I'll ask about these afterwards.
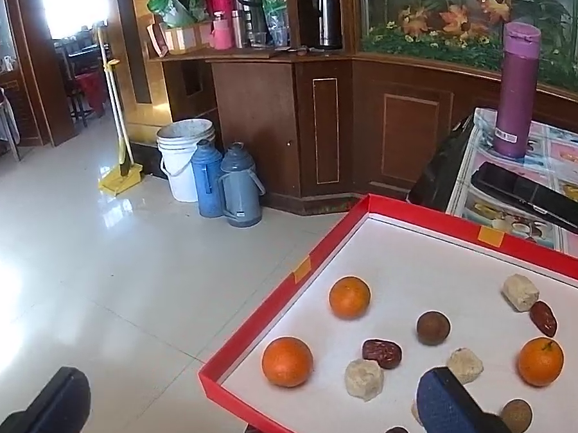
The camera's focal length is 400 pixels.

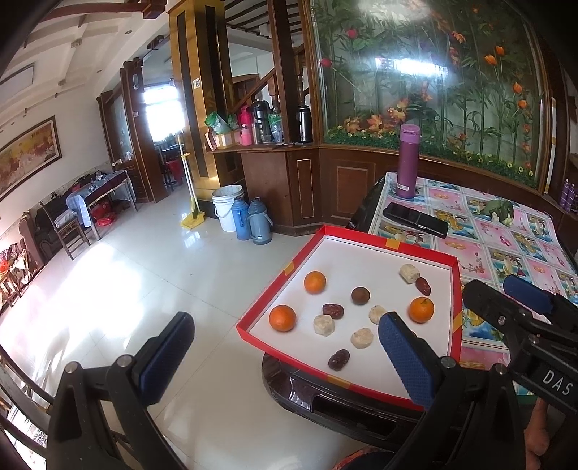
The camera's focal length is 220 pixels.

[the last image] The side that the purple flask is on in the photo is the right.
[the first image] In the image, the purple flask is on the right.
